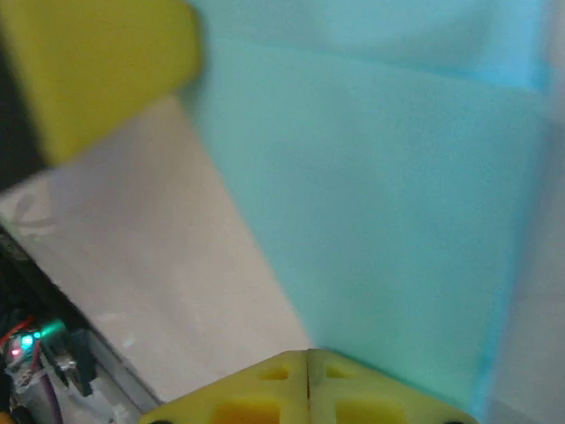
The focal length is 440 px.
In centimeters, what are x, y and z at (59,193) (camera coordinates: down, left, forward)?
(-0.9, 10.3, 20.8)

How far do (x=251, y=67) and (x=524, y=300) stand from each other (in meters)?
0.065

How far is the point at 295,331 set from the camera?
0.111 metres

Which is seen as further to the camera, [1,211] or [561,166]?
[1,211]

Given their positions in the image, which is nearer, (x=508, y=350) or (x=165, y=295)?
(x=508, y=350)

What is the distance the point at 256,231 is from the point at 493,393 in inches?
2.41

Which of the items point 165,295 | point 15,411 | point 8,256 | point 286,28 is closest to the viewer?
point 286,28

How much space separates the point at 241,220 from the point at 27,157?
4.8 cm

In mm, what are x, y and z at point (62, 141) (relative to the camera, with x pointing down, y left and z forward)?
(-13, 39, 80)

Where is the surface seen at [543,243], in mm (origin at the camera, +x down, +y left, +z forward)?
(5, -37, 60)

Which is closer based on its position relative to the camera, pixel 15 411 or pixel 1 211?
pixel 1 211

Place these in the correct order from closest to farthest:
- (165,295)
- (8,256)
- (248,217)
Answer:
(248,217) < (165,295) < (8,256)

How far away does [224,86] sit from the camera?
0.321 ft

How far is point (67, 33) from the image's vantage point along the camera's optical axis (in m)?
0.075

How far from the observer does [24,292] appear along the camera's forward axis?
30.5 centimetres

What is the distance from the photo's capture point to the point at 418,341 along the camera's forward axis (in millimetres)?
83

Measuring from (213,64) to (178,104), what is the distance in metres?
0.020

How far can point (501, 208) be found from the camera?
0.063m

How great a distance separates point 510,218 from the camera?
0.062 m

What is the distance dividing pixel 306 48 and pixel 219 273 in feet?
0.238

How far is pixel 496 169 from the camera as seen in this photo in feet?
0.202

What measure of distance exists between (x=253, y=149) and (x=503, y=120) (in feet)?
0.177

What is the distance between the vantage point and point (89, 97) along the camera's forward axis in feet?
0.265
